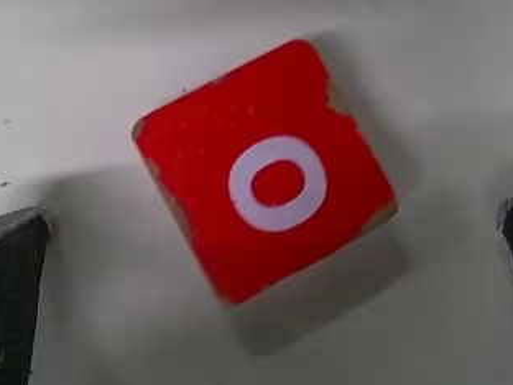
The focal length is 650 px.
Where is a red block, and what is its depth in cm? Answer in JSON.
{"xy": [268, 175], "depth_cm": 9.9}
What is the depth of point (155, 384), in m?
0.104
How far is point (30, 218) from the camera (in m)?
0.091
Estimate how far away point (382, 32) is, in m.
0.115
